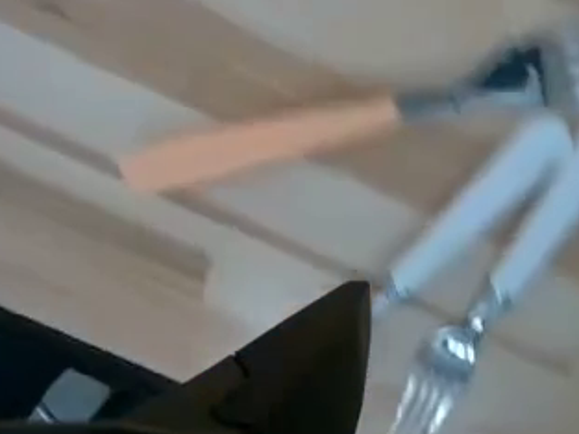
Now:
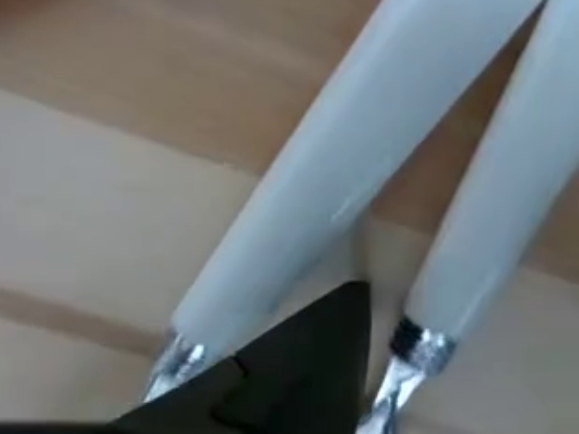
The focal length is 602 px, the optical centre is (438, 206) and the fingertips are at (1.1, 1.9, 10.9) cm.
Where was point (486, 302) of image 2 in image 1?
[526, 283]
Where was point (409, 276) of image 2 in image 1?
[491, 266]
